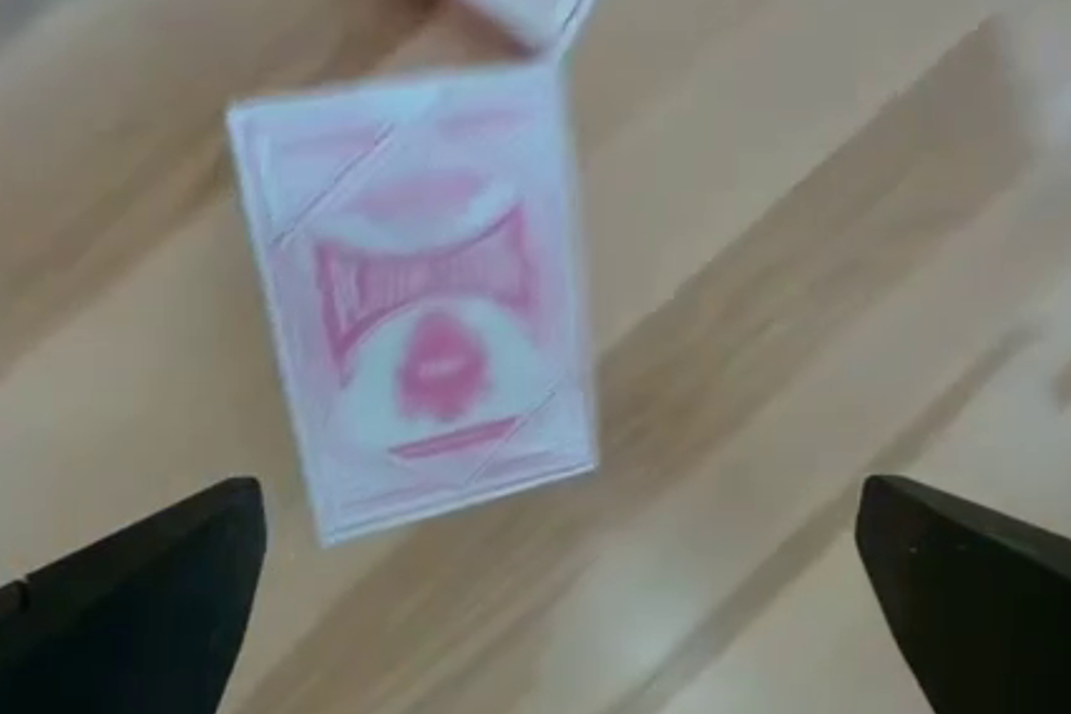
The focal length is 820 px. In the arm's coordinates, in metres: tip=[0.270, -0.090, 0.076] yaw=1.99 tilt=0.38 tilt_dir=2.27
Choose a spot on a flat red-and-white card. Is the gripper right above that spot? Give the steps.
Flat red-and-white card: at (416, 295)
Going straight down, the gripper lands at: (433, 386)
Gap right in the image ≈ -0.004 m
Gap up in the image ≈ 0.019 m
Image right, in the arm's axes = (cos(yaw), sin(yaw)) = (cos(1.99), sin(1.99)) = (-0.407, 0.913)
Image up, in the arm's axes = (-sin(yaw), cos(yaw)) = (-0.913, -0.407)
Move = gap right × image right + gap up × image up = -0.004 × (-0.407, 0.913) + 0.019 × (-0.913, -0.407) = (-0.016, -0.011) m
Target = tip + move = (0.270, -0.090) + (-0.016, -0.011) = (0.254, -0.101) m
Distance to move = √((-0.016)² + (-0.011)²) = 0.019 m
Lined up (within 0.02 m)? 0.019 < 0.02, so yes
